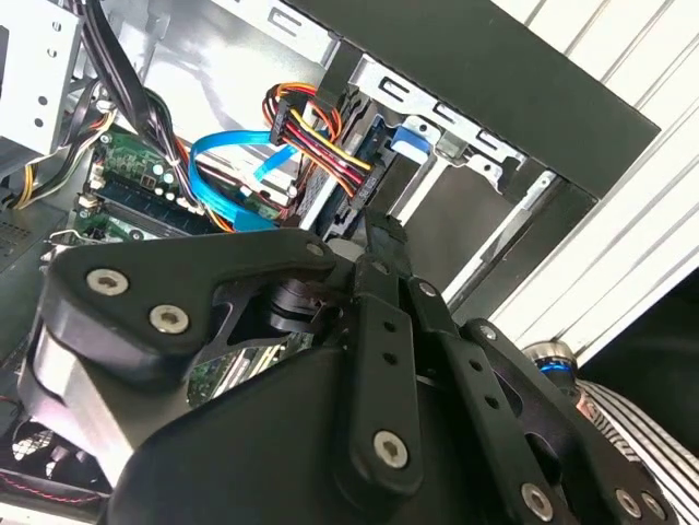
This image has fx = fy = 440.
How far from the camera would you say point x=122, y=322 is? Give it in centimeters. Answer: 6.6cm
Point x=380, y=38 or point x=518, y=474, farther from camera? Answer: point x=380, y=38
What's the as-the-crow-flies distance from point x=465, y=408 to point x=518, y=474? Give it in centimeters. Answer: 1.5cm
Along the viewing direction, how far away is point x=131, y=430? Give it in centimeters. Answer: 6.2cm
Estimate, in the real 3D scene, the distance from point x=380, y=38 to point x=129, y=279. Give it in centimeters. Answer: 12.5cm
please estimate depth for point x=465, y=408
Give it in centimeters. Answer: 8.2cm
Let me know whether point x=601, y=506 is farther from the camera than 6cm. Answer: yes
